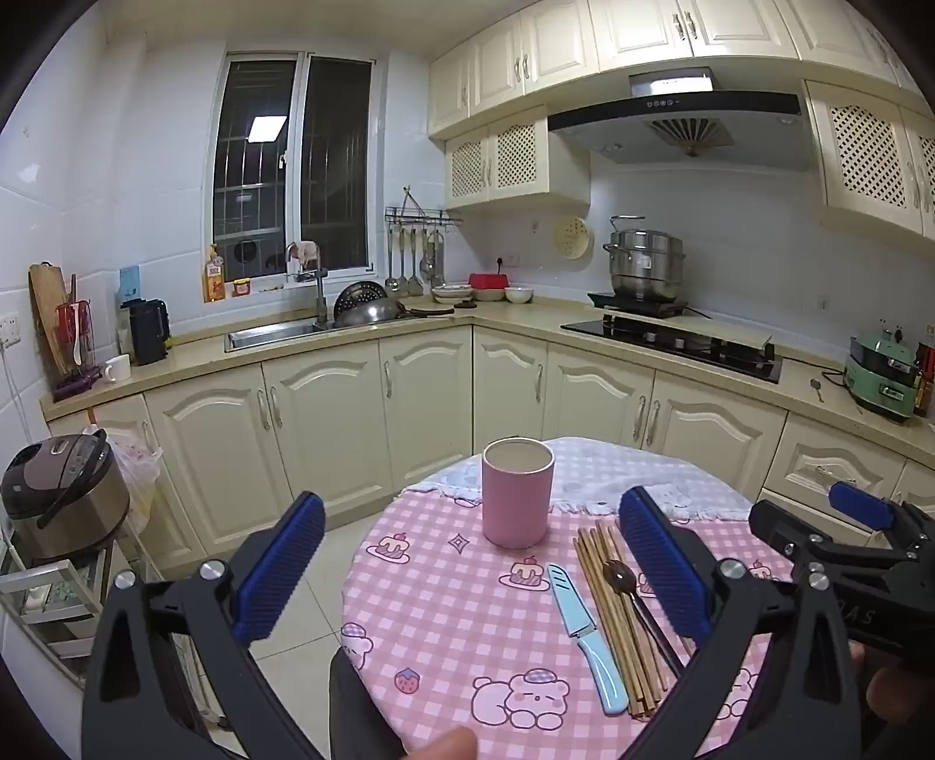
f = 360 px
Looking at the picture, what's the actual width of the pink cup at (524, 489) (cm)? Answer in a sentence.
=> To fit around the pink cup at (524, 489), the fingers should spread 7.5 centimeters.
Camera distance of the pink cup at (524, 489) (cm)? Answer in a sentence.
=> Looking through the camera, the pink cup at (524, 489) is about 36.6 centimeters away.
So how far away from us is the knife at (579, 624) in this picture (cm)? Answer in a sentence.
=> From the viewpoint of this photo, the knife at (579, 624) is 28.3 centimeters away.
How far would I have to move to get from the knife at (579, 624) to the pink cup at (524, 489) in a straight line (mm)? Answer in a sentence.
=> Measured in 3D, the distance from the knife at (579, 624) to the pink cup at (524, 489) is 154 millimeters.
